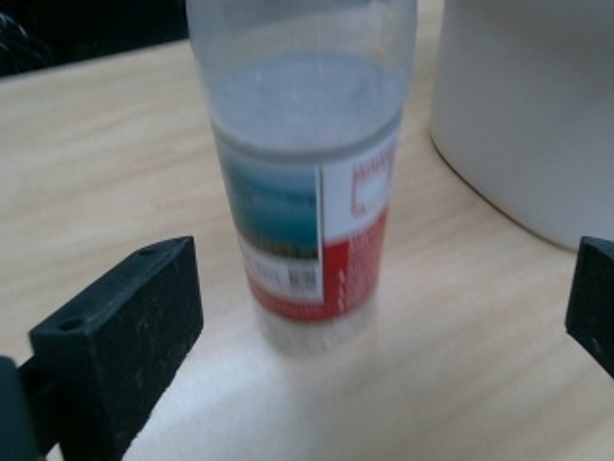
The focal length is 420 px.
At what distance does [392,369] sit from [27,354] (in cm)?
18.4

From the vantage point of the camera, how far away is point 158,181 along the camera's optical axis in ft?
0.994

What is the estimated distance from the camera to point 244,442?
188mm

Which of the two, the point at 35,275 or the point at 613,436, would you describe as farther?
the point at 35,275

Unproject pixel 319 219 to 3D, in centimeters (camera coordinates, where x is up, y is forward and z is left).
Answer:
(0.4, 13.9, -0.4)

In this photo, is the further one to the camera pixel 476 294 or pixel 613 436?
pixel 476 294

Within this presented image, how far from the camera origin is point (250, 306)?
23.2 cm

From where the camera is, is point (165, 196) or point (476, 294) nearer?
point (476, 294)

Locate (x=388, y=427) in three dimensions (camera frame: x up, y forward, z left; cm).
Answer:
(-8.9, 18.6, -3.7)

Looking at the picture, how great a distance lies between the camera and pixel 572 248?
0.238m

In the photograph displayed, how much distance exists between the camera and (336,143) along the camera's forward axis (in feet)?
0.398

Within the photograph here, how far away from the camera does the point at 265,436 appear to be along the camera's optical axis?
0.618 ft

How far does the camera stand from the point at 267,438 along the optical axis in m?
0.188

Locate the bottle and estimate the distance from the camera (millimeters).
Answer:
(315,193), 131 millimeters

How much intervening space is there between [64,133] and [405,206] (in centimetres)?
27.5

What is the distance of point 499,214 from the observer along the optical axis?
10.35 inches

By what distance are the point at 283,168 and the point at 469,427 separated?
0.145 meters

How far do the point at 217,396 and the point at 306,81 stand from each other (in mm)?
154
